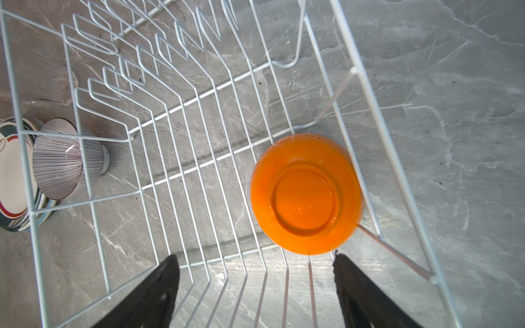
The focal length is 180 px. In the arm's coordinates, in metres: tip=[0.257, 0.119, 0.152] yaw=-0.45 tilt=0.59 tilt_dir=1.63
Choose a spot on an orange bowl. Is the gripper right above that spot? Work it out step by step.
Orange bowl: at (305, 195)
Spot straight below the gripper: (276, 227)
Gap right in the picture ~ 0.024 m
Gap up in the picture ~ 0.025 m
Picture right, in the arm's axes = (cos(yaw), sin(yaw)) = (cos(-0.45), sin(-0.45)) = (0.900, -0.435)
Picture up, in the arm's axes = (-sin(yaw), cos(yaw)) = (0.435, 0.900)
Move = gap right * picture right + gap up * picture up = 0.024 * (0.900, -0.435) + 0.025 * (0.435, 0.900) = (0.032, 0.012) m
Goal = tip + move = (0.257, 0.119) + (0.032, 0.012) = (0.289, 0.131) m
Distance to move = sqrt(0.032**2 + 0.012**2) = 0.034 m
Lined up (within 0.02 m)? 0.034 >= 0.02, so no
